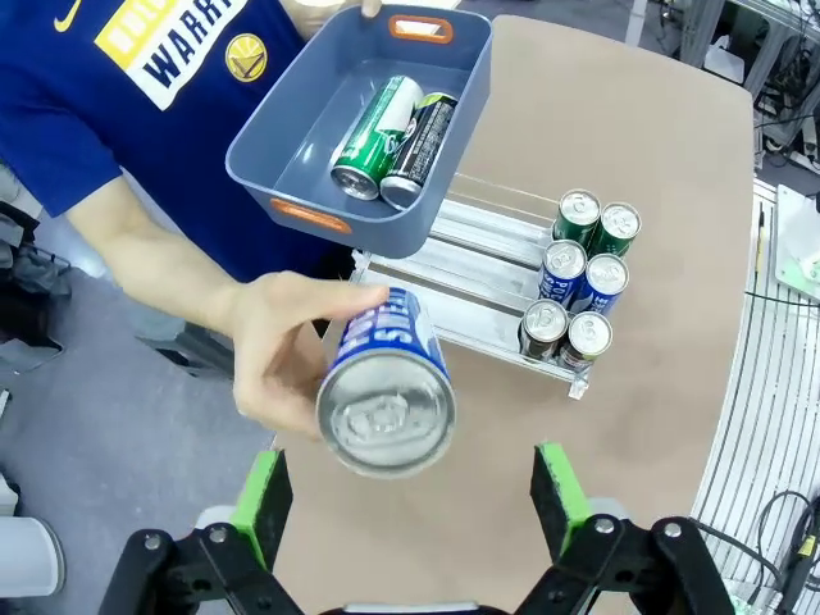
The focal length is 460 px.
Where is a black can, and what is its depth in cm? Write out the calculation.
Location: (422, 135)
Opposite edges: (402, 142), (435, 158)
Apparent size = sqrt((435 - 402)^2 + (158 - 142)^2) = 37 px
Actual size: about 3.4 cm
Depth = focal length * actual size / apparent size = 460 * 3.4 / 37 = 42.3 cm
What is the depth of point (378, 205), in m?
0.440
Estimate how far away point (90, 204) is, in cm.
38.0
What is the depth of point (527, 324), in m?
0.519
